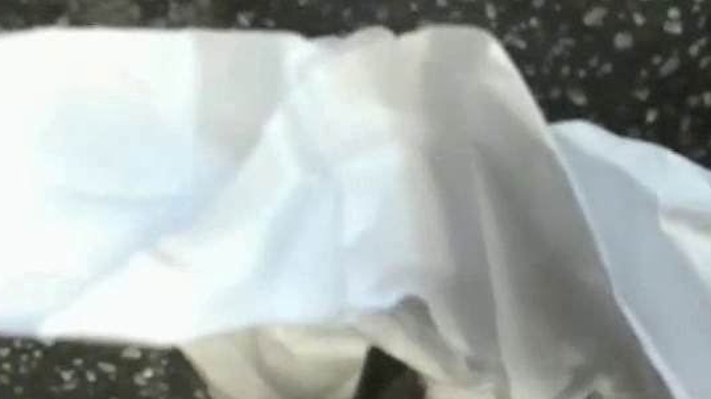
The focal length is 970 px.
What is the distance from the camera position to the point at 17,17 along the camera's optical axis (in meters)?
0.165

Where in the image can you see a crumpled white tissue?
(384,188)

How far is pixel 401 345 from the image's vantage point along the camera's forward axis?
145 millimetres

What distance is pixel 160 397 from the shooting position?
7.30 inches

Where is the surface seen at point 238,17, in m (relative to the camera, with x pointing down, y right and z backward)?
(-0.029, -0.018, -0.159)

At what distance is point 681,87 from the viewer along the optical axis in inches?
5.88

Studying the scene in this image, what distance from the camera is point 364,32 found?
147 millimetres

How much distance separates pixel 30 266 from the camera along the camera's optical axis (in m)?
0.144

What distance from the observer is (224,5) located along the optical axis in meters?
0.159

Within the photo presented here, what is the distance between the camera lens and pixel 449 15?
0.500 ft
